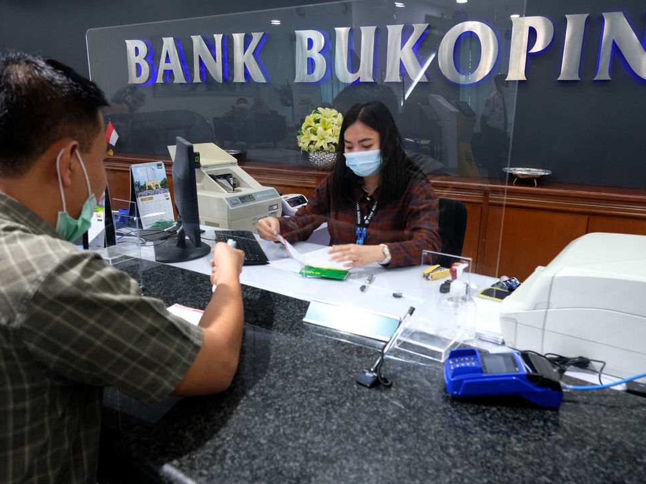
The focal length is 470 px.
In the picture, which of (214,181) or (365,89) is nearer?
(365,89)

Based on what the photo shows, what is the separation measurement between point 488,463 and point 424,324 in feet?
1.60

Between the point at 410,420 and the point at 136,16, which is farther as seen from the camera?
the point at 136,16

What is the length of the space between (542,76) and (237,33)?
202 centimetres

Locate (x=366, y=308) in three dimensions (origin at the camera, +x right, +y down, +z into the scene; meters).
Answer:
(0.13, 0.20, 1.39)

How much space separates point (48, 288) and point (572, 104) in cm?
327

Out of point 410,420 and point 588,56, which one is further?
point 588,56

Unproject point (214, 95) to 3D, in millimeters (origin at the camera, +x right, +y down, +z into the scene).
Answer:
(-626, -846, 2684)

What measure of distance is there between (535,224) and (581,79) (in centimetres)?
99

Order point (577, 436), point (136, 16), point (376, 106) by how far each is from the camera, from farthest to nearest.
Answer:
point (136, 16) > point (376, 106) > point (577, 436)

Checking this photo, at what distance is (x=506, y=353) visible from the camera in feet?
3.31

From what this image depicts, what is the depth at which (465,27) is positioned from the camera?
5.15ft

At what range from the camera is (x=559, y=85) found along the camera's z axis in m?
3.07

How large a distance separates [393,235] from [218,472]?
4.17 ft

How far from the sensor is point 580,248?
125 centimetres

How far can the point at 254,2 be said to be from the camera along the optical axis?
379cm

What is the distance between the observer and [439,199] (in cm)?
184

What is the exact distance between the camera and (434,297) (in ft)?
4.34

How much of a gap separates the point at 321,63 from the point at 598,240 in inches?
47.7

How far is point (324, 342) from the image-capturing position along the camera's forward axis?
1165 millimetres

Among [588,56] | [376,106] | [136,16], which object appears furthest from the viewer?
[136,16]

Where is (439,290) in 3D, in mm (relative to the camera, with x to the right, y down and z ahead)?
(326, 137, 1320)

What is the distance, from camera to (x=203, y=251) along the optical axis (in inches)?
74.1
